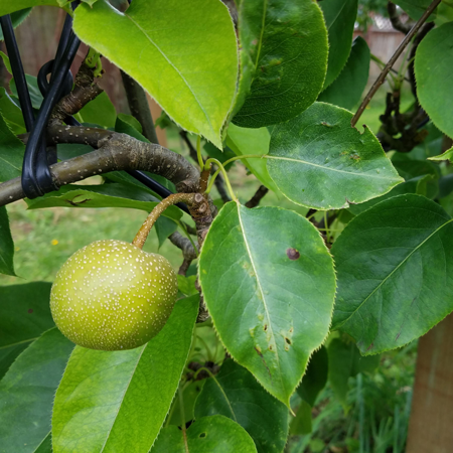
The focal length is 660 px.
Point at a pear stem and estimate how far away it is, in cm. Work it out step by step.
Pixel: (158, 212)
Opposite edges: (132, 242), (194, 193)
Size in pixels = √((194 − 132)² + (242 − 193)²) = 79 px
Actual size ≈ 3.6 cm
Distance from the camera = focal length × actual size / size in pixels = 660 × 3.6 / 79 = 30.1 cm
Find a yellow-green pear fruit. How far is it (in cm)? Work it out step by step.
Pixel: (113, 296)
Opposite edges: (50, 308), (176, 283)
Size in pixels = √((176 − 50)² + (308 − 283)²) = 128 px
Actual size ≈ 5.6 cm
Distance from the camera = focal length × actual size / size in pixels = 660 × 5.6 / 128 = 28.9 cm
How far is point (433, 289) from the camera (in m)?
0.351
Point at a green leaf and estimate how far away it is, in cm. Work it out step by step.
Pixel: (268, 290)
Opposite edges: (252, 209), (288, 403)
Size in pixels = √((288 − 252)² + (403 − 209)²) = 197 px
Actual size ≈ 8.2 cm
Distance from the camera = focal length × actual size / size in pixels = 660 × 8.2 / 197 = 27.5 cm
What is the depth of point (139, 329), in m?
0.288
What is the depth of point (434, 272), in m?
0.356
